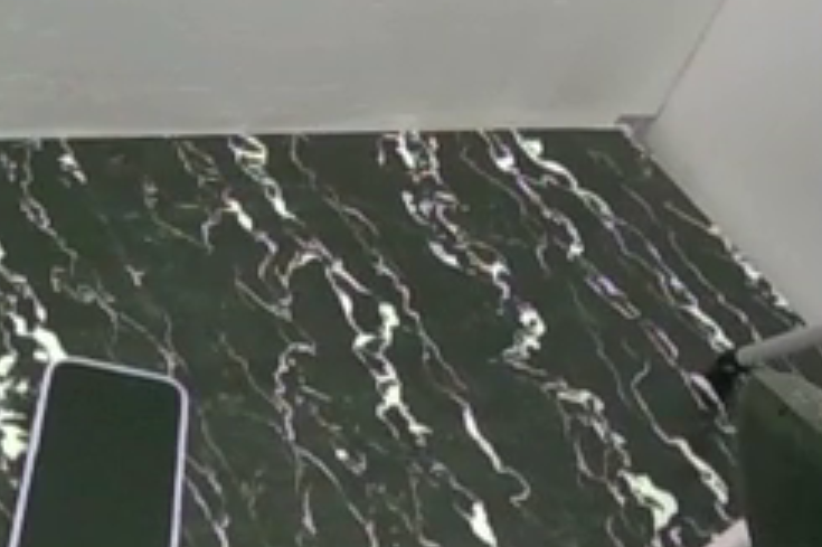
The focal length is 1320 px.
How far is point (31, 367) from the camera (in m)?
0.69
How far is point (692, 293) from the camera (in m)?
0.97
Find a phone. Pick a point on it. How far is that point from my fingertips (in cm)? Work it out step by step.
Where the fingertips would meet: pixel (347, 400), depth ≈ 14.9 cm
Phone: pixel (95, 538), depth ≈ 61.1 cm
Forward = object depth − fingertip depth = 61.1 − 14.9 = 46.2 cm
Right of the fingertips ≈ -12.3 cm
Down from the fingertips ≈ 12.1 cm
Straight-line distance = √(forward² + right² + down²) = √(46.2² + (-12.3)² + 12.1²) = 49.3 cm
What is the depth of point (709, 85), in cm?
108.5
